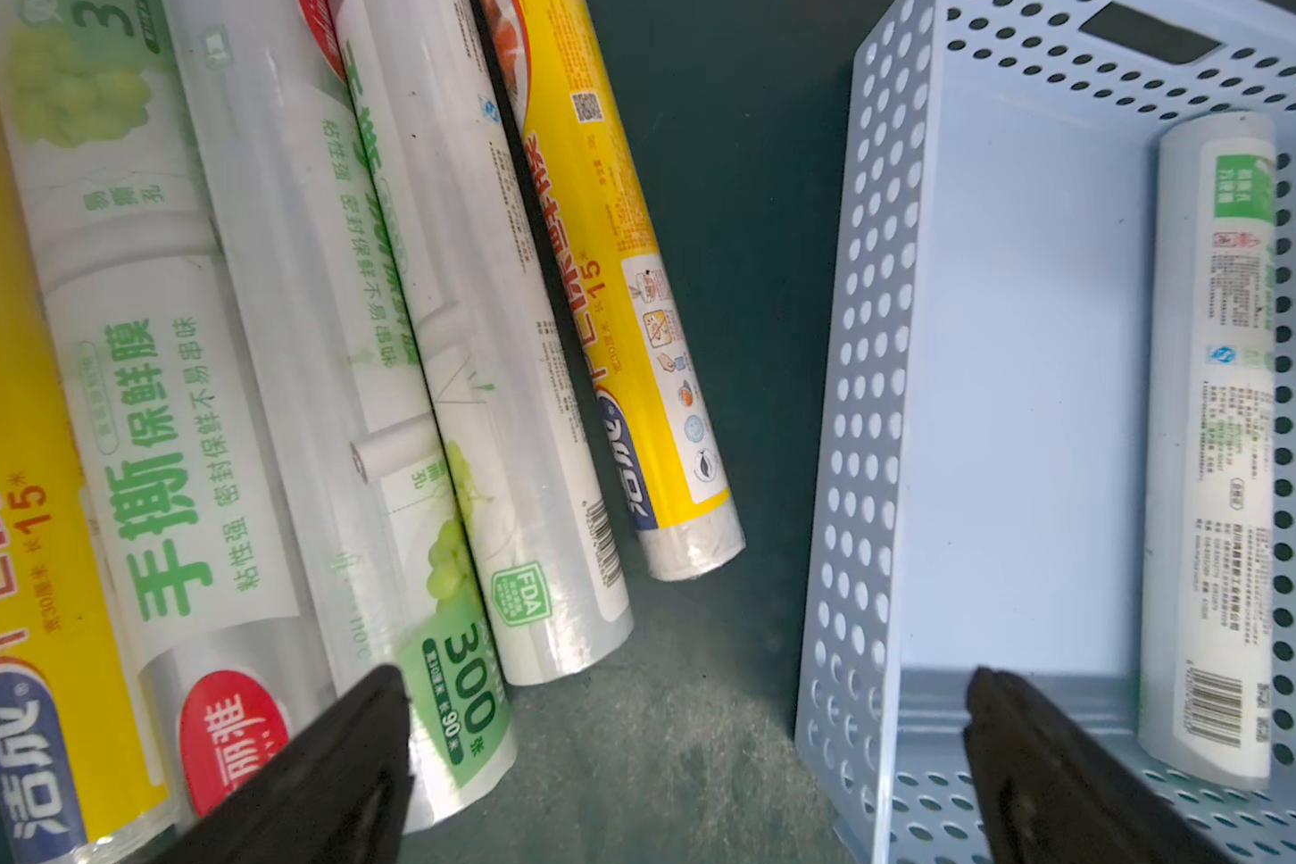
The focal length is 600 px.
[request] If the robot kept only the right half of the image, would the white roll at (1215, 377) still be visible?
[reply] Yes
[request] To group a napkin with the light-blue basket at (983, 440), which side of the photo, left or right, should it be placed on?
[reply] Right
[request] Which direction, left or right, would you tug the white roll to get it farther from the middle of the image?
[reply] Right
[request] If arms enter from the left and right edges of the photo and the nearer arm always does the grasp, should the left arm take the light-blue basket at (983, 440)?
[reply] No
